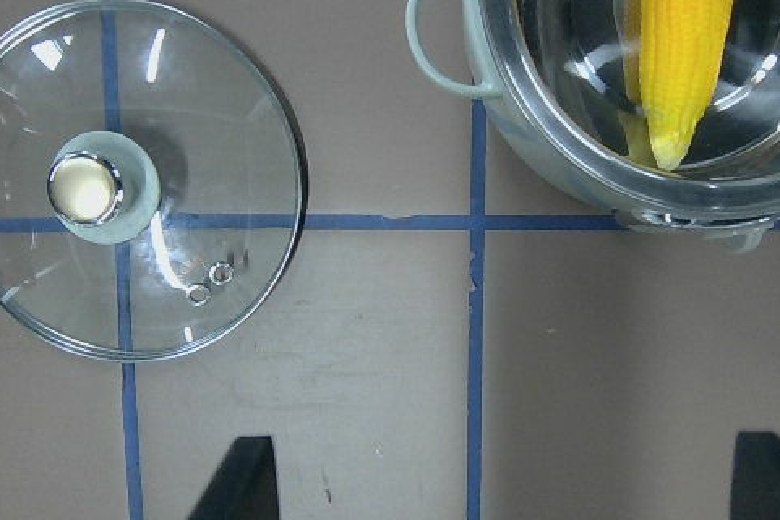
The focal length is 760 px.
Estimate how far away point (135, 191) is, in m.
0.453
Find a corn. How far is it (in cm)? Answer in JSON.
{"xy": [688, 15], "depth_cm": 39.0}
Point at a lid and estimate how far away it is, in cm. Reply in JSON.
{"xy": [125, 179], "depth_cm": 44.9}
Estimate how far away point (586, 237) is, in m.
0.484
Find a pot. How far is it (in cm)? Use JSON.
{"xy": [487, 41], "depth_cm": 33.9}
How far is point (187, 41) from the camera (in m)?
0.470
